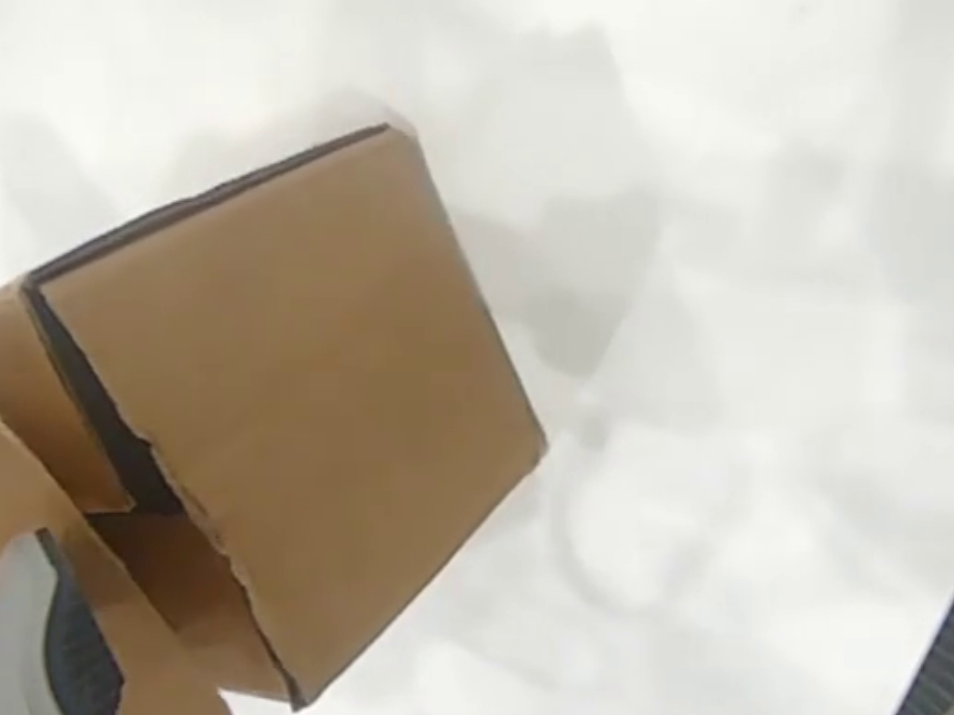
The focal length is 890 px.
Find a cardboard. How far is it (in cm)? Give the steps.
Position in the image: (264, 394)
Opposite edges: (82, 247), (308, 700)
Size in pixels = √((308 − 82)² + (700 − 247)²) = 506 px
True size ≈ 8.1 cm
Distance from the camera = focal length × true size / size in pixels = 890 × 8.1 / 506 = 14.2 cm
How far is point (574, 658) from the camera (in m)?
0.24
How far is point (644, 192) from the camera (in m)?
0.15
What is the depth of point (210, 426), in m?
0.14
